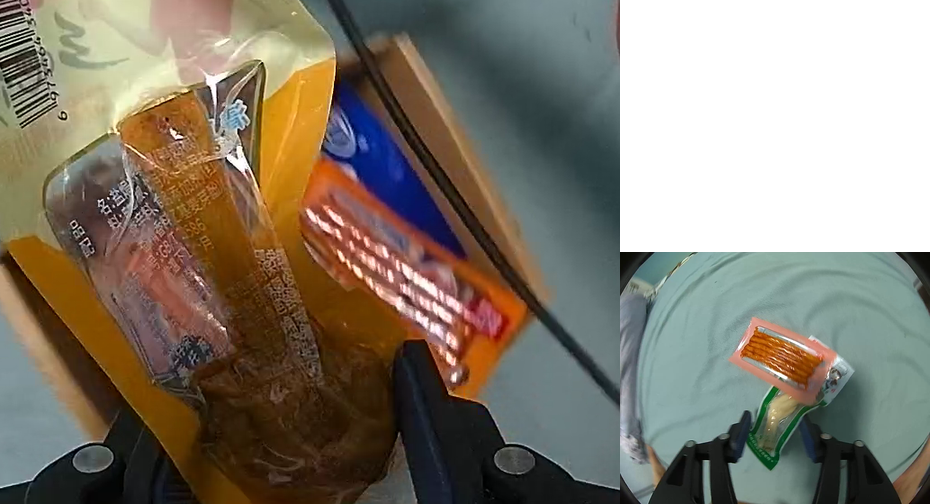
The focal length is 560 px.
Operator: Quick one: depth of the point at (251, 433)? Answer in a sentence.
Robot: From the lens, the point at (251, 433) is about 10.4 centimetres away.
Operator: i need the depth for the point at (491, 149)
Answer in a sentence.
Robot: Measured from the camera, the point at (491, 149) is 34.9 centimetres away.
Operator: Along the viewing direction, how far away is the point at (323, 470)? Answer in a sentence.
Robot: The point at (323, 470) sits 10.8 centimetres from the camera.
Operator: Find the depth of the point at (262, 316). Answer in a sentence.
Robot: The point at (262, 316) appears at a camera distance of 10.2 centimetres.
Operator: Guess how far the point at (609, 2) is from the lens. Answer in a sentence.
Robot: Relative to the camera, the point at (609, 2) sits at a depth of 40.6 centimetres.
